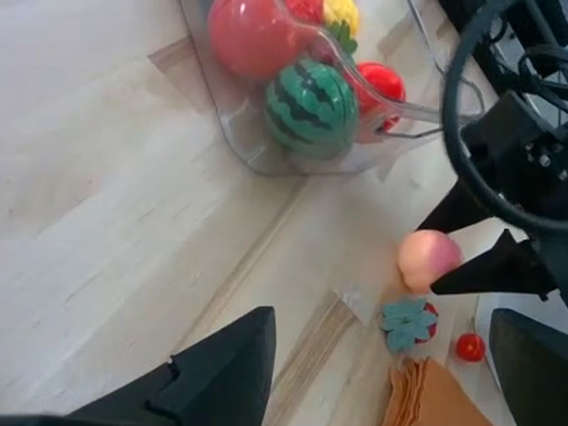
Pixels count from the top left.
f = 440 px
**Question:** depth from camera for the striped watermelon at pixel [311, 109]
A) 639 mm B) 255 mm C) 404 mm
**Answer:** B

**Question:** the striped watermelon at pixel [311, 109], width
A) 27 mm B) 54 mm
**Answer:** B

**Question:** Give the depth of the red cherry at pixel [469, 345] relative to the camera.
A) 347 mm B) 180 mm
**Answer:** A

